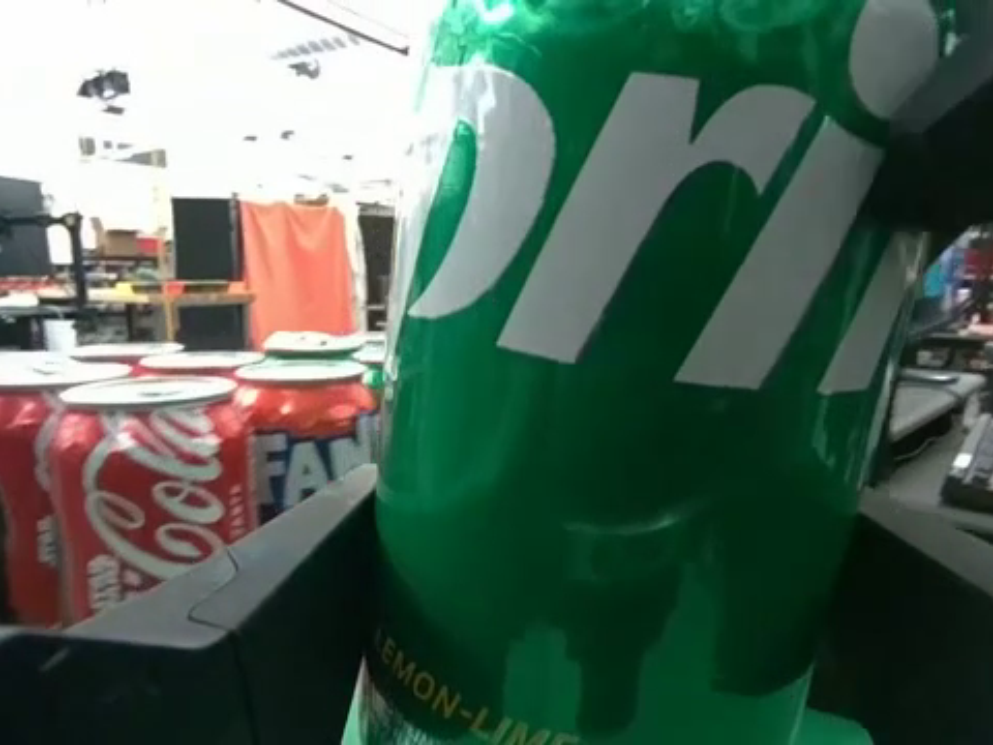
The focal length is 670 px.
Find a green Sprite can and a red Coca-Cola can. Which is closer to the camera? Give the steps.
Green Sprite can: pixel (652, 278), depth ≈ 6.4 cm
Red Coca-Cola can: pixel (201, 361), depth ≈ 31.8 cm
Compare the depths: 6.4 < 31.8
Closer: green Sprite can
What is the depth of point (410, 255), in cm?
7.6
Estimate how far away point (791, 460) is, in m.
0.07
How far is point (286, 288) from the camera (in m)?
5.17
